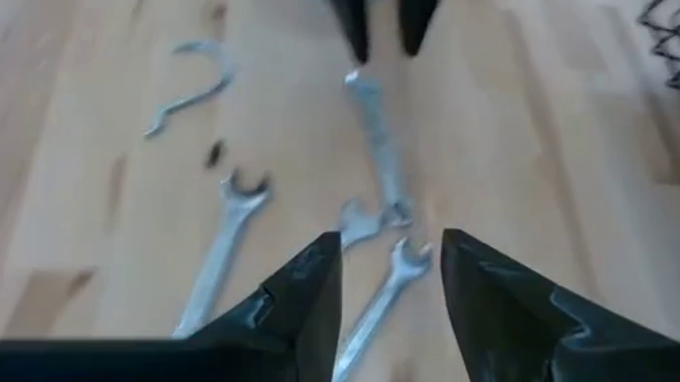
Question: Which is nearer to the camera, would you say: point (x=189, y=234) or the loose silver hook seen at (x=219, y=83)?
Answer: Looks like point (x=189, y=234).

Question: Find the distance between point (x=173, y=193) and the camera.
Answer: It's about 23.0 cm away.

Question: how far away is point (x=388, y=210) from the camera in this shot
Answer: Its depth is about 25.2 cm.

Question: Could you tell me how far apart the loose silver hook seen at (x=219, y=83) and point (x=189, y=234) really are?
Answer: Roughly 9.8 cm in a straight line.

Question: Any idea how far point (x=432, y=183) is from point (x=388, y=210)?
Answer: Roughly 3.7 cm in a straight line.

Question: I'm wondering how far point (x=275, y=44) is from point (x=35, y=313).
Answer: About 20.1 cm, straight-line.

